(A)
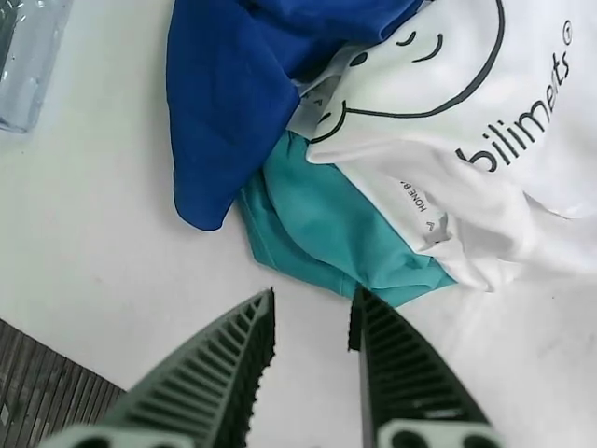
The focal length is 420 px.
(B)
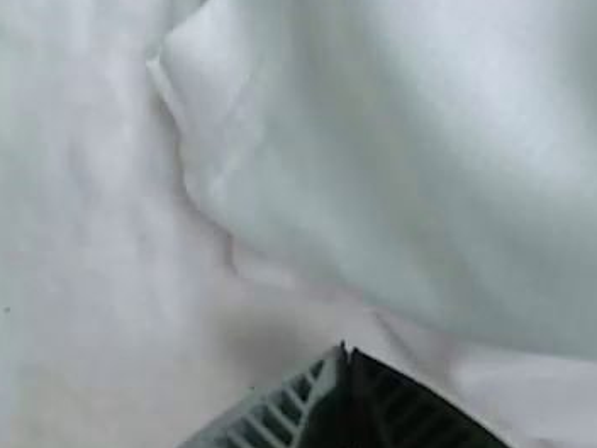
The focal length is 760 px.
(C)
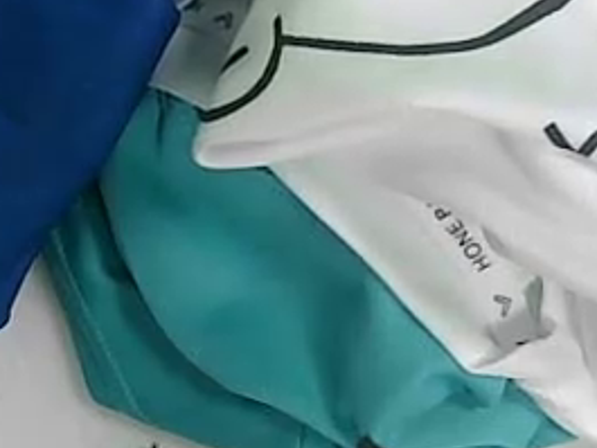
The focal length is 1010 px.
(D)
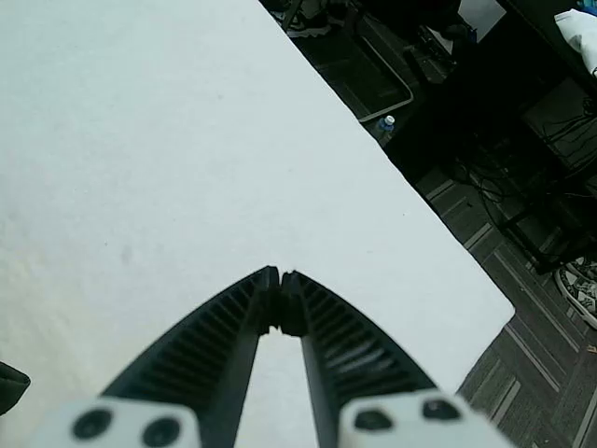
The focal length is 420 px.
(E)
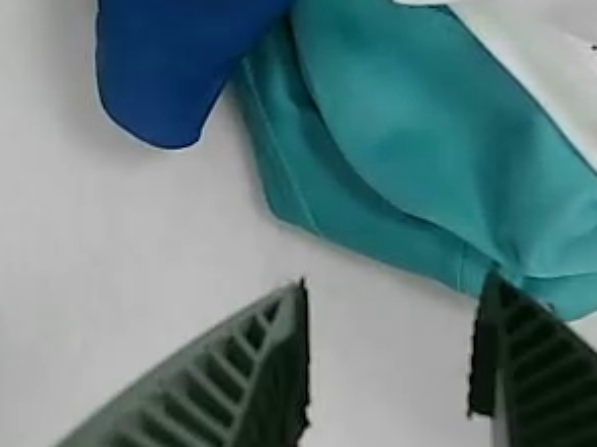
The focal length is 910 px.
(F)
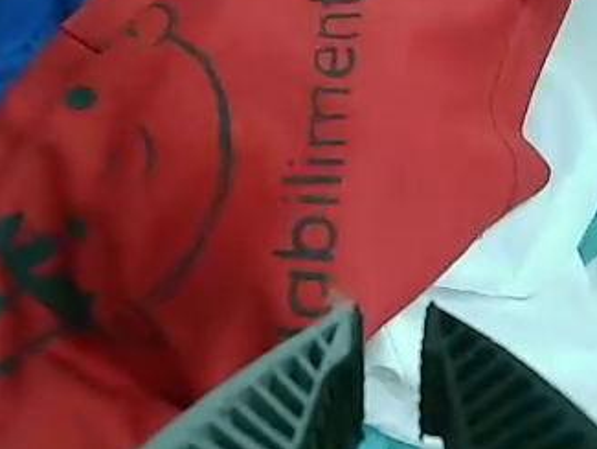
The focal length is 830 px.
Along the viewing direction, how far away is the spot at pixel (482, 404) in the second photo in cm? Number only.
13.6
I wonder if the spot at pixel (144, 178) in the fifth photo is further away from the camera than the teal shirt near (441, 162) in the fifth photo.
Yes.
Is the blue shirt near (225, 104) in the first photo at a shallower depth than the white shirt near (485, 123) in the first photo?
No.
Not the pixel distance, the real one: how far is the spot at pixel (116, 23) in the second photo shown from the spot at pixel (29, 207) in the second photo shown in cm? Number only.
4.5
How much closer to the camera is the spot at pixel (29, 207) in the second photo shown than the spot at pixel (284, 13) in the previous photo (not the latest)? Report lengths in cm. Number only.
9.1
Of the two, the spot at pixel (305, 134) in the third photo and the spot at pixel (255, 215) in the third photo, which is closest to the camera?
spot at pixel (305, 134) in the third photo
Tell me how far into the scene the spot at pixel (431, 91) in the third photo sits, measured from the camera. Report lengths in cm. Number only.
18.6
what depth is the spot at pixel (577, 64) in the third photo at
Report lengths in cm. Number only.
19.2
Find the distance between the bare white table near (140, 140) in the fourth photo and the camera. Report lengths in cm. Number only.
38.2
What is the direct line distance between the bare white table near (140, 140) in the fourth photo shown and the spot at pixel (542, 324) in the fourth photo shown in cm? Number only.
177.0
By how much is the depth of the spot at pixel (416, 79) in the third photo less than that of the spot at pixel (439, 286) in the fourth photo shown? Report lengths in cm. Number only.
25.3
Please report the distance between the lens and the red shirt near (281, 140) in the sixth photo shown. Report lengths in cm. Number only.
25.0
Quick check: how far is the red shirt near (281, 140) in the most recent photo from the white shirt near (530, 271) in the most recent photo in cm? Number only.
9.7
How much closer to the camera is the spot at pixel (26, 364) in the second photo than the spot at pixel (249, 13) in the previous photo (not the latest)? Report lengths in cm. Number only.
7.9
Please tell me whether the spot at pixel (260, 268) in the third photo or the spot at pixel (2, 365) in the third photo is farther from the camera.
spot at pixel (2, 365) in the third photo
